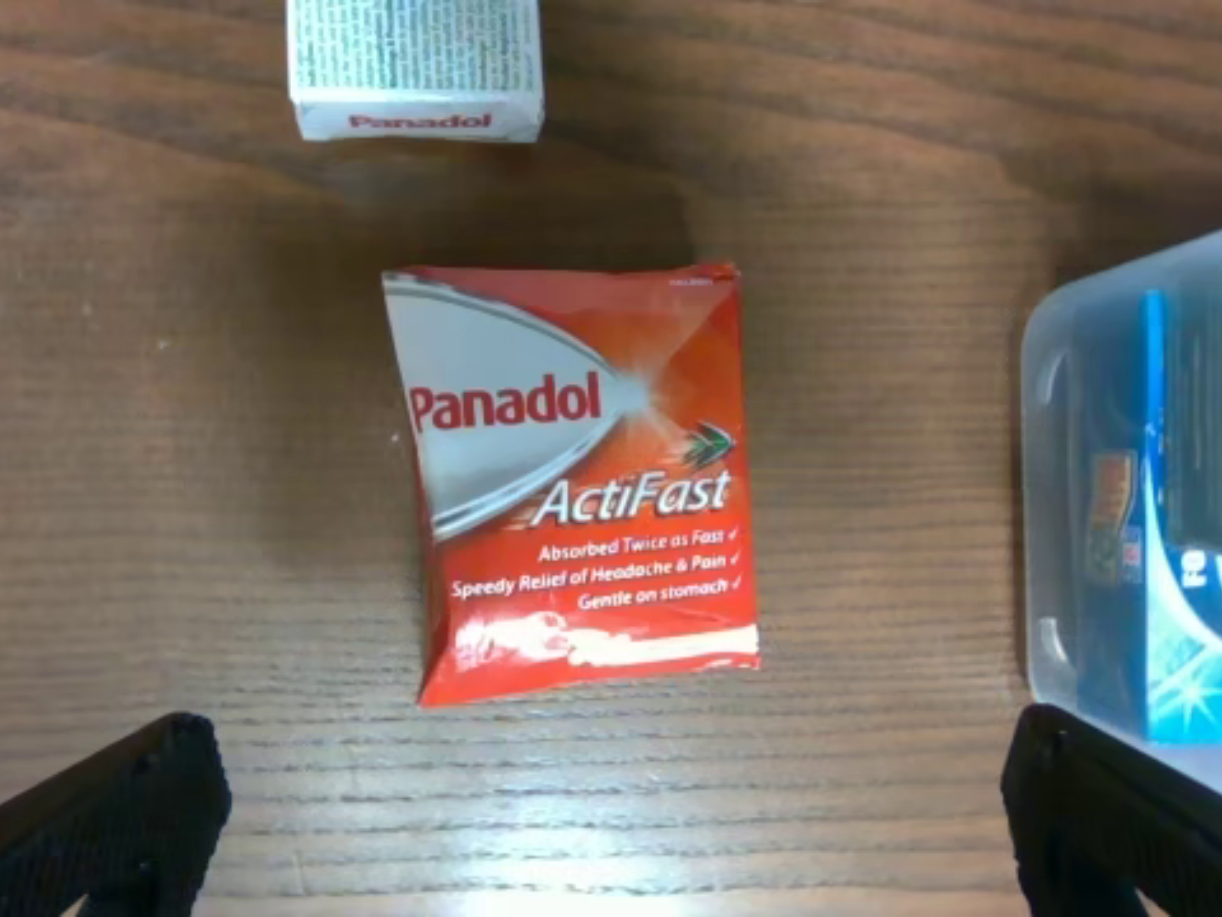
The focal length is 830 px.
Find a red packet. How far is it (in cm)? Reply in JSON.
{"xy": [568, 368], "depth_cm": 15.5}
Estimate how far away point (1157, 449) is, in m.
0.170
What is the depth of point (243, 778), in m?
0.181
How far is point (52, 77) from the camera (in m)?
0.174
